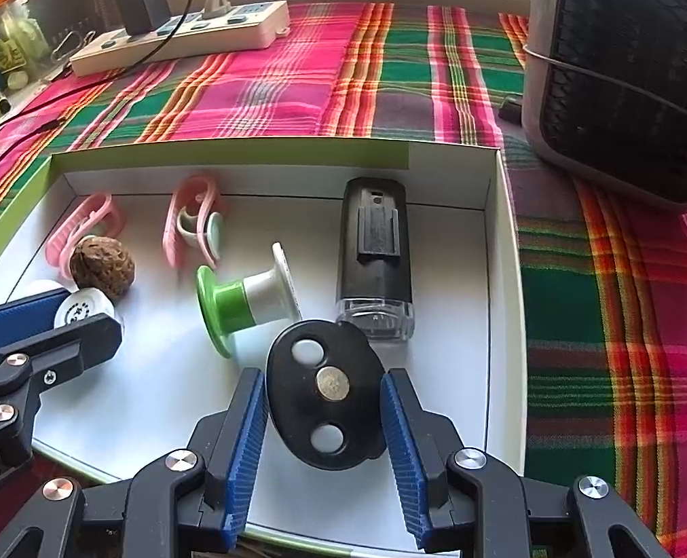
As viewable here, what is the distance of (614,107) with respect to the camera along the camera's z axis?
14.8 cm

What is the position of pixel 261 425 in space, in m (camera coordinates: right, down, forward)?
(-0.022, 0.040, 0.107)

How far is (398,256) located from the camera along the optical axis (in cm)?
14.2

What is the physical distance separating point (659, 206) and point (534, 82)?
9.1 centimetres

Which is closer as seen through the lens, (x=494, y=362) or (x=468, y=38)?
(x=494, y=362)

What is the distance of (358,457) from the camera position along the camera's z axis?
0.112 meters

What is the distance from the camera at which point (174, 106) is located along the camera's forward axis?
0.897ft

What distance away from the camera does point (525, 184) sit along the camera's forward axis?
0.194 metres

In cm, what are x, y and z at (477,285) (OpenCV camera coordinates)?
(5.2, 0.3, 15.8)

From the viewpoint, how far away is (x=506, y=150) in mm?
209

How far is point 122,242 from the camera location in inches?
7.46

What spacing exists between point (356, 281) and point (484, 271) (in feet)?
0.185

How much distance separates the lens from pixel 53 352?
0.372 ft

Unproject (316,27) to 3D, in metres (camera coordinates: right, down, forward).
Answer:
(-0.024, -0.242, 0.351)

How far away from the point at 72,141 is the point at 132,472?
0.273 meters

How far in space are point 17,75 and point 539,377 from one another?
0.669 m

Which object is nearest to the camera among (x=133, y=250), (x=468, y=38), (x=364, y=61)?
(x=133, y=250)

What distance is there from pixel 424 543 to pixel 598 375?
4.06 inches

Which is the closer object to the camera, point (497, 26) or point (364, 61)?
point (364, 61)

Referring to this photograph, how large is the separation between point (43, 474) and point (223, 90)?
10.43 inches

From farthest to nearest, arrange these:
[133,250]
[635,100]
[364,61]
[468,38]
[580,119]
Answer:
[468,38] > [364,61] > [133,250] > [580,119] > [635,100]

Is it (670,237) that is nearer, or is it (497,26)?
(670,237)

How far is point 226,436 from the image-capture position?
0.086 metres
